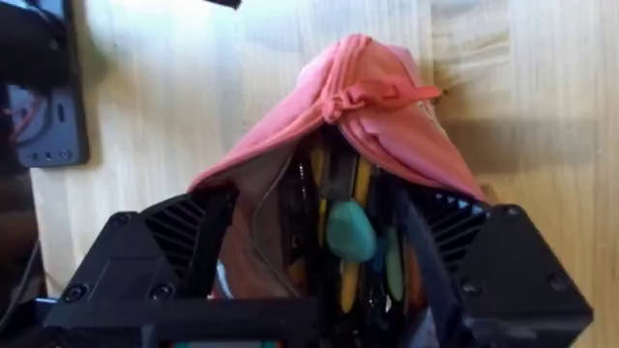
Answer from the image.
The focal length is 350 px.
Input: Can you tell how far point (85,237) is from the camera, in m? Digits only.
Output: 0.323
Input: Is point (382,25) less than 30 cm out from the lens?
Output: Yes.
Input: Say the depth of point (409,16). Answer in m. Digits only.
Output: 0.236
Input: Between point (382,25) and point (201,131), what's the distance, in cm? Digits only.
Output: 15.8
